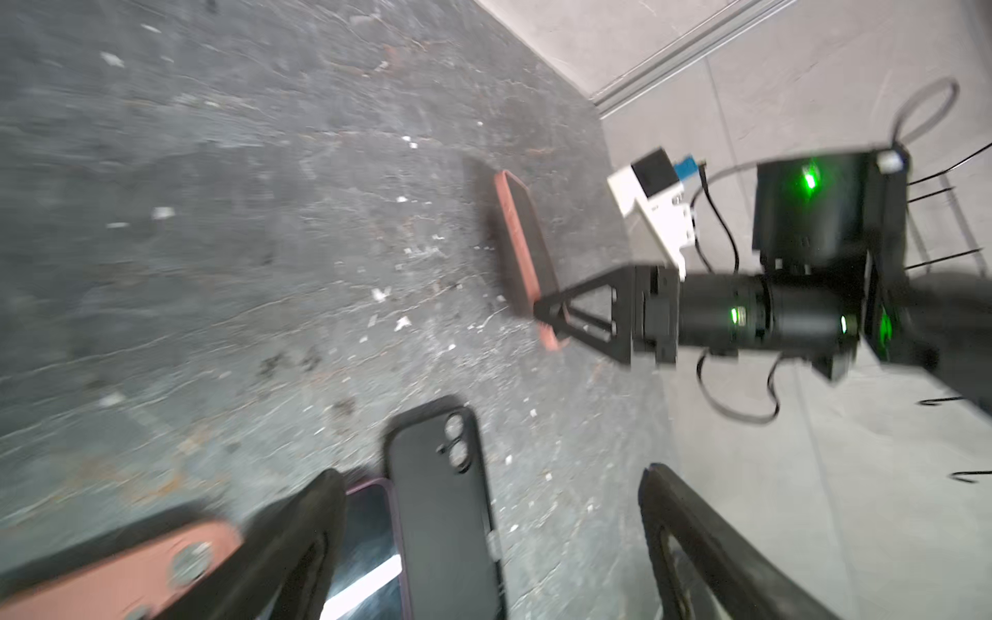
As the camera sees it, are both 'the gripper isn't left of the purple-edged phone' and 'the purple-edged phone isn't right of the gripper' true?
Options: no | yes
yes

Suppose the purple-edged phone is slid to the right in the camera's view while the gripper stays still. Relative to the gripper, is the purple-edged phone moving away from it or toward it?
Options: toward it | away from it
toward it

